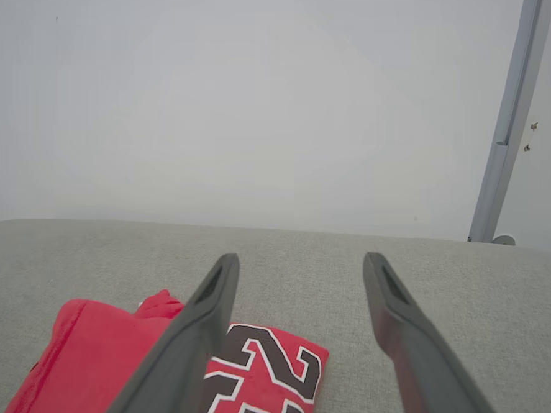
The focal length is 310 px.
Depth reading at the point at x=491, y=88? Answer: around 0.456 m
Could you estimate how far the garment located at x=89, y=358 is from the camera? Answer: around 0.227 m
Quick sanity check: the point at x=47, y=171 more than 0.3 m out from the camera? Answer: yes
